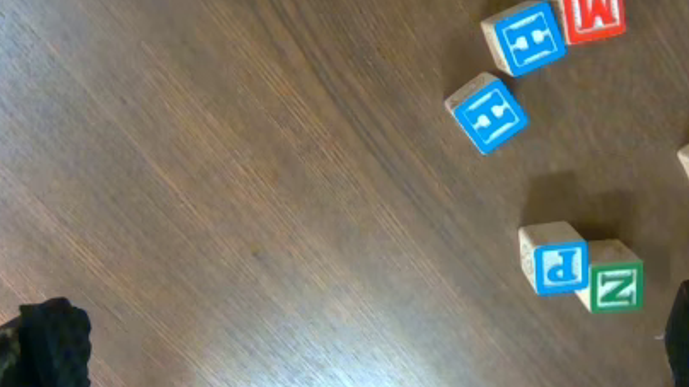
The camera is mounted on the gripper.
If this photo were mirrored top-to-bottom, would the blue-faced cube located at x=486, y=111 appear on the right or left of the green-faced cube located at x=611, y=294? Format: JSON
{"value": "left"}

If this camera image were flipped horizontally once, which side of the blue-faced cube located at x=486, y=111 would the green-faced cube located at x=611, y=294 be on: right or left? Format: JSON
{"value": "left"}

